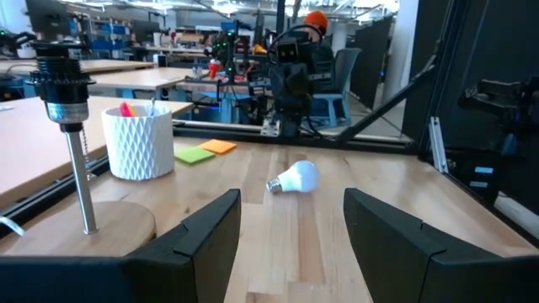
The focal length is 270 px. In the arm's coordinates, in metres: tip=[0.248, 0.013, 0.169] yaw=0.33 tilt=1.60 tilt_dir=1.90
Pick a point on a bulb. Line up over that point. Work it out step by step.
Bulb: pixel (299, 178)
Spot straight below the gripper: below the image
Error right in the image ≈ 0.047 m
Error up in the image ≈ 0.348 m
Image right, in the arm's axes = (cos(yaw), sin(yaw)) = (cos(0.33), sin(0.33)) = (0.946, 0.324)
Image up, in the arm's axes = (-sin(yaw), cos(yaw)) = (-0.324, 0.946)
Move = error right × image right + error up × image up = 0.047 × (0.946, 0.324) + 0.348 × (-0.324, 0.946) = (-0.068, 0.344) m
Target = tip + move = (0.248, 0.013) + (-0.068, 0.344) = (0.180, 0.357) m
Length of the move = √((-0.068)² + 0.344²) = 0.351 m
Lined up already (within 0.02 m)? 0.351 ≥ 0.02, so no
